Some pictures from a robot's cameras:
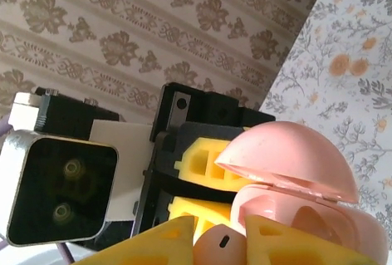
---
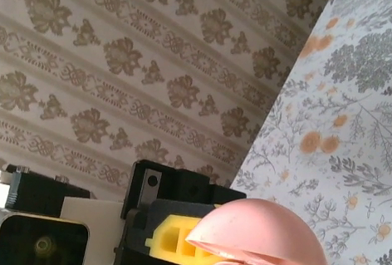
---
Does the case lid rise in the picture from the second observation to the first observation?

yes

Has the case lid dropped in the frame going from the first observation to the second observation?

yes

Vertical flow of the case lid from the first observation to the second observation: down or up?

down

